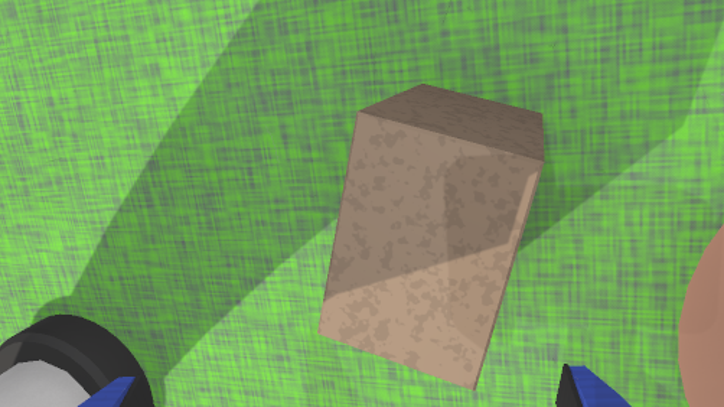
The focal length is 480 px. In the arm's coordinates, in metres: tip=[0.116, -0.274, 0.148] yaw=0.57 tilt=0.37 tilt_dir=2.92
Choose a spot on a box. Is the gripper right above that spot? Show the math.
Box: at (430, 228)
Spot straight below the gripper: (425, 255)
Error right in the picture ≈ 0.019 m
Error up in the picture ≈ 0.043 m
Picture right, in the arm's axes = (cos(yaw), sin(yaw)) = (cos(0.57), sin(0.57)) = (0.842, 0.540)
Picture up, in the arm's axes = (-sin(yaw), cos(yaw)) = (-0.540, 0.842)
Move = error right × picture right + error up × picture up = 0.019 × (0.842, 0.540) + 0.043 × (-0.540, 0.842) = (-0.007, 0.046) m
New position = tip + move = (0.116, -0.274) + (-0.007, 0.046) = (0.109, -0.228) m
Length of the move = √((-0.007)² + 0.046²) = 0.047 m
Lined up (within 0.02 m)? 0.047 ≥ 0.02, so no
